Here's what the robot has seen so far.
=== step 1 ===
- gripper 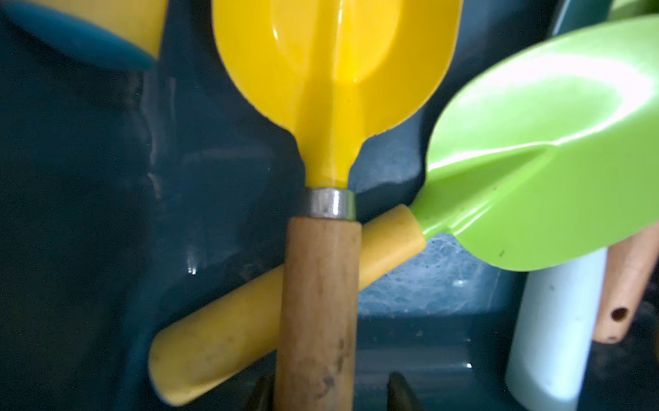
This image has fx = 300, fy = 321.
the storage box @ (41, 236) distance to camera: 0.07 meters.
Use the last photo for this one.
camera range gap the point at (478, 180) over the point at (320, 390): 0.03 meters.
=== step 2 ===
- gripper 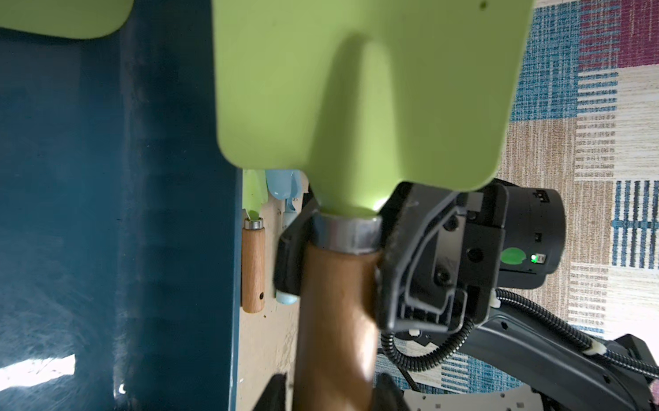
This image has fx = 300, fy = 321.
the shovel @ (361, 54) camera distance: 0.06 meters.
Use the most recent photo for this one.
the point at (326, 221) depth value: 0.07 meters.
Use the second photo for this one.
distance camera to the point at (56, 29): 0.15 meters.
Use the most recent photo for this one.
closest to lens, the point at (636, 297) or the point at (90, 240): The point at (90, 240).
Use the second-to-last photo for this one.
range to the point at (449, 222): 0.10 meters.
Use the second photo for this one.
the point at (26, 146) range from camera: 0.14 meters.
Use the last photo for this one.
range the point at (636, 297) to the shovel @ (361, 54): 0.77 meters.
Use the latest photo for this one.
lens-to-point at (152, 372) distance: 0.19 meters.
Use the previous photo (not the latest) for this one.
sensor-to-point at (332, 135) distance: 0.08 meters.
